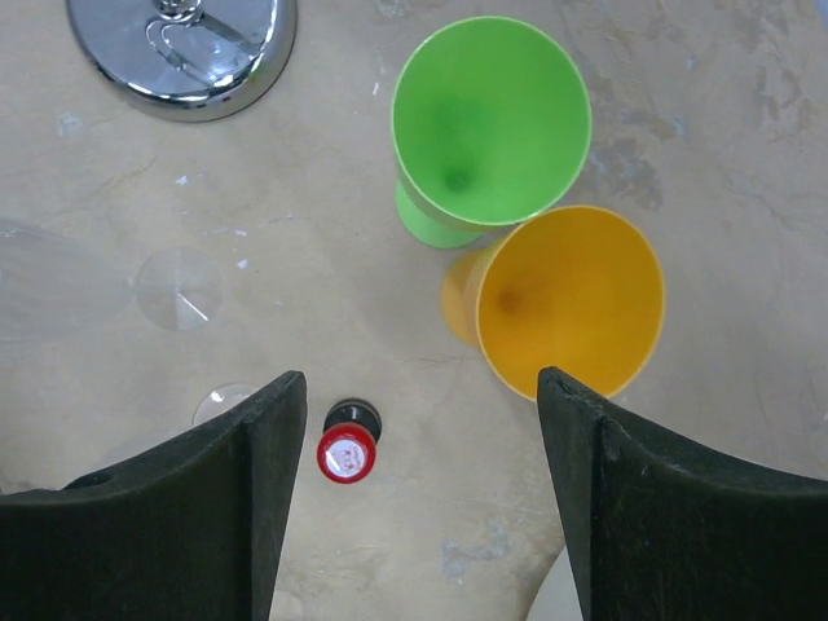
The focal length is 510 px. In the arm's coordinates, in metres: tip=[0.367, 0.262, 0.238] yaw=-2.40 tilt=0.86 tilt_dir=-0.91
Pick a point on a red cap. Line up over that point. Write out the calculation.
Red cap: at (346, 453)
Where the gripper would land: (394, 327)
Error right in the picture ~ -0.032 m
Error up in the picture ~ -0.070 m
Picture right, in the arm's axes = (cos(yaw), sin(yaw)) = (cos(-2.40), sin(-2.40)) = (-0.737, -0.675)
Picture up, in the arm's axes = (-sin(yaw), cos(yaw)) = (0.675, -0.737)
Move = error right * picture right + error up * picture up = -0.032 * (-0.737, -0.675) + (-0.070) * (0.675, -0.737) = (-0.024, 0.073) m
Target = tip + move = (0.367, 0.262) + (-0.024, 0.073) = (0.343, 0.335) m
Length of the move = sqrt((-0.024)**2 + 0.073**2) = 0.077 m
Lined up before the move (within 0.02 m)? 0.077 >= 0.02, so no
